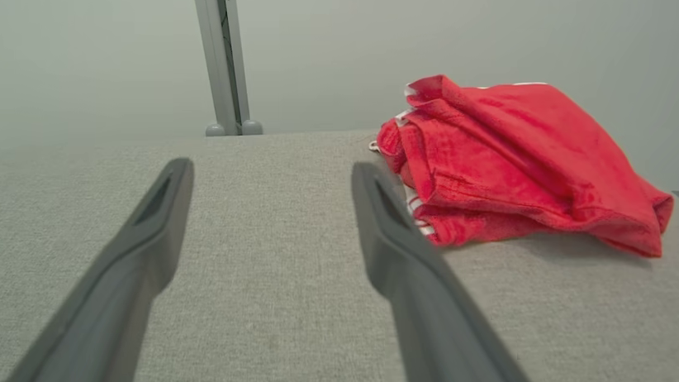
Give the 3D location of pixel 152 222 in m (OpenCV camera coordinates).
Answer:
(-0.038, 0.007, 0.079)

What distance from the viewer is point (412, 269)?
0.079 meters

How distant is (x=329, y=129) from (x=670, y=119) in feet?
2.057

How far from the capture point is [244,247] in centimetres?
29.1

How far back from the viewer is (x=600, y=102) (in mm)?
783

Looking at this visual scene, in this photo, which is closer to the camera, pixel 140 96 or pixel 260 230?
pixel 260 230

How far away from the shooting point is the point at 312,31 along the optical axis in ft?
2.207

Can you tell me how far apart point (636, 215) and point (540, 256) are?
0.201ft

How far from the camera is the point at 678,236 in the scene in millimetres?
324

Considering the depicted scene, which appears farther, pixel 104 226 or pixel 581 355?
pixel 104 226

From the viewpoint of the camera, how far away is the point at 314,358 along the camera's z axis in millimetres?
228

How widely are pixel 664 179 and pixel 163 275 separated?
41.63 inches

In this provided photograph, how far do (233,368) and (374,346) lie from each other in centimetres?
7.8

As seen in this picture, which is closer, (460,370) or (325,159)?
(460,370)

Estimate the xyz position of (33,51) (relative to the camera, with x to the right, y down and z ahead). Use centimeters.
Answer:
(-55.5, -25.1, 63.8)

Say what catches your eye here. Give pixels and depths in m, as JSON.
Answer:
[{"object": "garment", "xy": [519, 164], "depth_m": 0.300}]

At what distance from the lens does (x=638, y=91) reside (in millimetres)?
773

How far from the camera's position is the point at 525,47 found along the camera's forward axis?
2.347 ft
